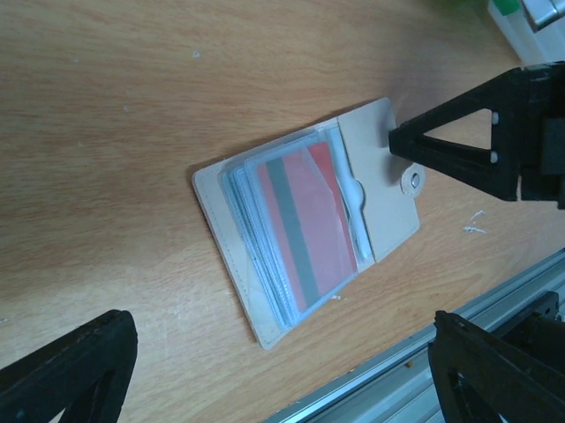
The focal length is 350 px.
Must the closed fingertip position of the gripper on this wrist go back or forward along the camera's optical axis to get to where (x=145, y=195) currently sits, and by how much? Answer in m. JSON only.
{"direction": "forward", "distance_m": 0.058}

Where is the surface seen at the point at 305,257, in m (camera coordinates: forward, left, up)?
(0.197, -0.014, -0.028)

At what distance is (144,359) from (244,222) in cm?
7.9

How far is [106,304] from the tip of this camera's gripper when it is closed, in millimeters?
91

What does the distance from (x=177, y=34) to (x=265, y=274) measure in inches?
4.95

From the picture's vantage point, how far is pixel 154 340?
0.521 feet

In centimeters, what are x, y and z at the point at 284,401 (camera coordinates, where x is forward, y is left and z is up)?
(20.7, -0.3, -11.6)

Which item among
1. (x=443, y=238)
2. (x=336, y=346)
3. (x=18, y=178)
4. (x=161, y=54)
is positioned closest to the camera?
(x=18, y=178)

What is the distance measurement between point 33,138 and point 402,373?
30.1 centimetres

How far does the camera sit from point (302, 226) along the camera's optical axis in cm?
19.7

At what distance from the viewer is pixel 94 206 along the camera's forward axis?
142 millimetres

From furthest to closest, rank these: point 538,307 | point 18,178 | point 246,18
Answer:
point 538,307 → point 246,18 → point 18,178

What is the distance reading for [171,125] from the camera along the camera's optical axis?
15.9 cm

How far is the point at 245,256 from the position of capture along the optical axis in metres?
0.182

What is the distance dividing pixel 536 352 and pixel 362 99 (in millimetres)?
360

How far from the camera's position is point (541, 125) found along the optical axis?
0.166 m

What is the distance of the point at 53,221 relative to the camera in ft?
0.438

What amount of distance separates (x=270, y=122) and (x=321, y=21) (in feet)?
0.246

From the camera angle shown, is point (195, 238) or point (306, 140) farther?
point (306, 140)

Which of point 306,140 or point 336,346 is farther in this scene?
point 336,346

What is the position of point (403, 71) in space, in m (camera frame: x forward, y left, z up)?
(0.257, -0.092, 0.103)

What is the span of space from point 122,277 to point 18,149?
6.3cm

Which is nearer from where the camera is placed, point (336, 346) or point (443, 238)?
point (336, 346)

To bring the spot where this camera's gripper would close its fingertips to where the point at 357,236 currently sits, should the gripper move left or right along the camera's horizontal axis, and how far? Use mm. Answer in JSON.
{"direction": "right", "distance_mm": 51}

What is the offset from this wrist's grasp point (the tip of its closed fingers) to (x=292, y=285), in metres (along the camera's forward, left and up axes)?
(0.099, -0.007, -0.009)

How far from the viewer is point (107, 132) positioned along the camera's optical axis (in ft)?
0.470

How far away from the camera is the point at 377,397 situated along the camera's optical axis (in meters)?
0.264
